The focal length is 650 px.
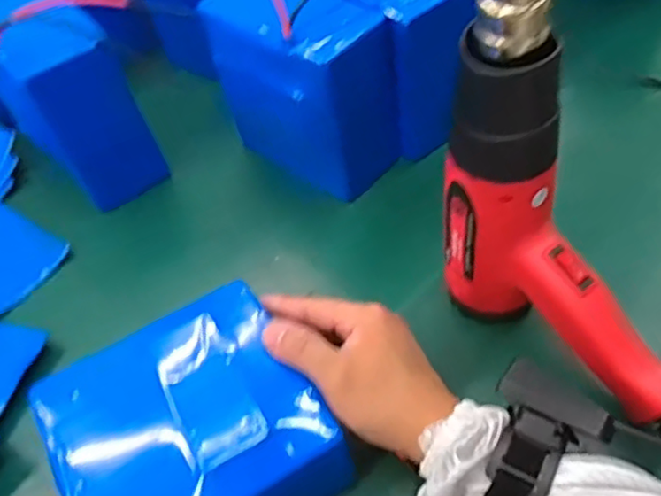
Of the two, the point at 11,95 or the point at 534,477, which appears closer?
the point at 534,477

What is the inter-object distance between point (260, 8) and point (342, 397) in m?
0.28

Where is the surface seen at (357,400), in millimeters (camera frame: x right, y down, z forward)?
(18, 90, 372)

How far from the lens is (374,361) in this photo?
37.3 centimetres

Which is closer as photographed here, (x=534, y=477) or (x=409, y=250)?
(x=534, y=477)

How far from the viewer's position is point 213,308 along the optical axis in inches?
16.67

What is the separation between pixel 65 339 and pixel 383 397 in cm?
28.4

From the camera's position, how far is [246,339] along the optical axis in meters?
0.40

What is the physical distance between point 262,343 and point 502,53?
217mm

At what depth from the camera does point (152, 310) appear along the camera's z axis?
0.55m

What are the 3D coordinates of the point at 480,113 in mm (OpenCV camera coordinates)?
(83, -72, 347)

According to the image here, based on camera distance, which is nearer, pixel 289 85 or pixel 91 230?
pixel 289 85

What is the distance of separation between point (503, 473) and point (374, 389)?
8.6 cm

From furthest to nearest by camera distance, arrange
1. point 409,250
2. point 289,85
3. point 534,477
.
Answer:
point 409,250 > point 289,85 > point 534,477

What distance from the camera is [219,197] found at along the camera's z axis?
621 mm

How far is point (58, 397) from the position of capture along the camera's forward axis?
405 mm

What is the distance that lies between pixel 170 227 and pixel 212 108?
12.9 centimetres

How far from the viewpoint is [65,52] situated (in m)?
0.52

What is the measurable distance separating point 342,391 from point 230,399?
0.213ft

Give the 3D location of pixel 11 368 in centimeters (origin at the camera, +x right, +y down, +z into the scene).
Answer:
(-23.2, 9.1, 50.7)

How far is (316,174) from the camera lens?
1.901ft

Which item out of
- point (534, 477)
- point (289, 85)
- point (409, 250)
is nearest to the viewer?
point (534, 477)

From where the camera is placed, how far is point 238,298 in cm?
43.2
